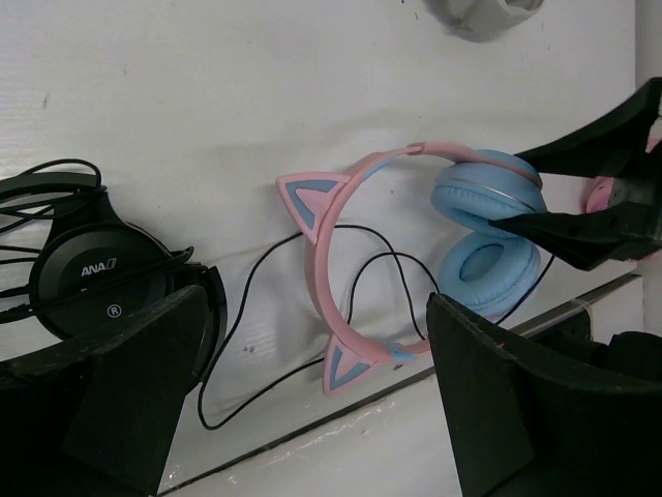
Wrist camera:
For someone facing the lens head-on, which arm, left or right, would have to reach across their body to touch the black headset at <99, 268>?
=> left
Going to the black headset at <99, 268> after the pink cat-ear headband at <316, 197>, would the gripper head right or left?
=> left
